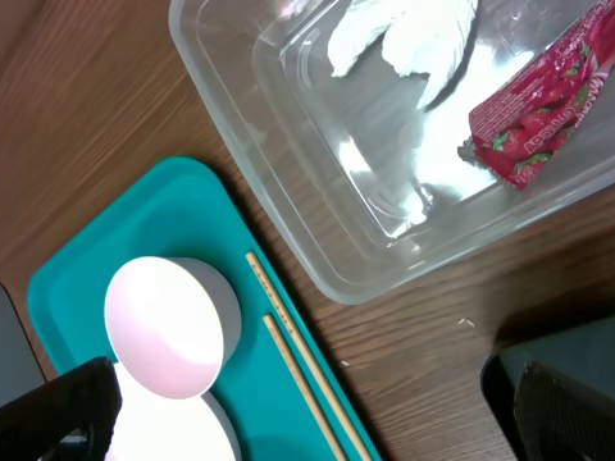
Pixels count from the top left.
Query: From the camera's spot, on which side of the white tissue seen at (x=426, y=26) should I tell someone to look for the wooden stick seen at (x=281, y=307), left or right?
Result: left
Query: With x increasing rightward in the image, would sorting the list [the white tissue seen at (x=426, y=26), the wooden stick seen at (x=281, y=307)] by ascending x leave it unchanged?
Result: no
